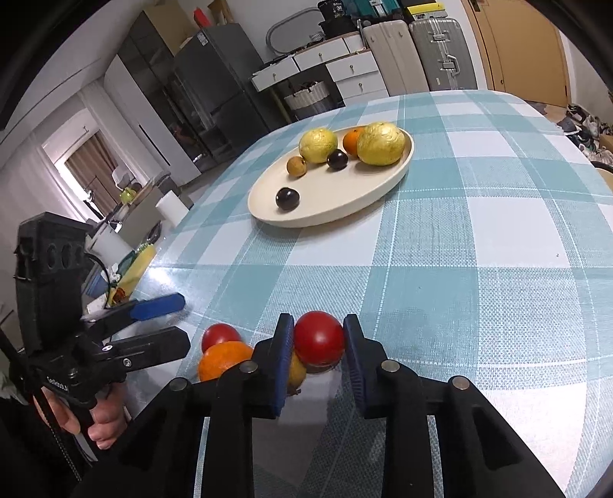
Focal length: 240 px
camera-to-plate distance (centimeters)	18.6
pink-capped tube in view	no
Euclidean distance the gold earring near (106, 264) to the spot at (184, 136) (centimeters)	not in the image
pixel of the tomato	(319, 337)
